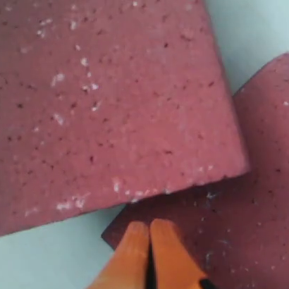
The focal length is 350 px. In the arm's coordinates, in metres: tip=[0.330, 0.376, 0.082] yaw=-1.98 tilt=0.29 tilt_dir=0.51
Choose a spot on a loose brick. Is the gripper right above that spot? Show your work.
Loose brick: pixel (69, 105)
Going straight down, the gripper lands at: (172, 206)
Gap right in the picture ≈ -0.026 m
Gap up in the picture ≈ 0.048 m
Picture right, in the arm's axes = (cos(yaw), sin(yaw)) = (cos(-1.98), sin(-1.98)) = (-0.398, -0.917)
Picture up, in the arm's axes = (-sin(yaw), cos(yaw)) = (0.917, -0.398)
Move = gap right × picture right + gap up × picture up = -0.026 × (-0.398, -0.917) + 0.048 × (0.917, -0.398) = (0.054, 0.005) m
Goal = tip + move = (0.330, 0.376) + (0.054, 0.005) = (0.384, 0.381) m
Distance to move = √(0.054² + 0.005²) = 0.054 m
Lined up (within 0.02 m)? 0.054 ≥ 0.02, so no
